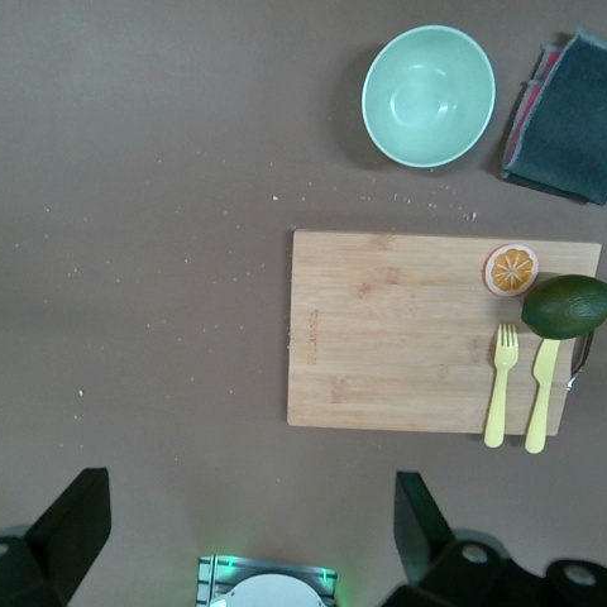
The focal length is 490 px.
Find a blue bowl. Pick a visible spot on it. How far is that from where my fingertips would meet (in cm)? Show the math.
Where the fingertips would meet: at (256, 483), depth ≈ 16.4 cm
Blue bowl: at (430, 87), depth ≈ 47.4 cm
Forward = object depth − fingertip depth = 47.4 − 16.4 = 31.0 cm
Right of the fingertips ≈ 14.9 cm
Down from the fingertips ≈ -27.2 cm
Total distance = √(forward² + right² + down²) = √(31.0² + 14.9² + (-27.2)²) = 43.9 cm
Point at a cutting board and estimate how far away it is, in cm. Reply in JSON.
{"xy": [396, 316], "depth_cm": 54.8}
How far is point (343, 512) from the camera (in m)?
0.652
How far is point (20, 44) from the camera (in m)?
0.489
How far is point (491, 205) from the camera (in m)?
0.521
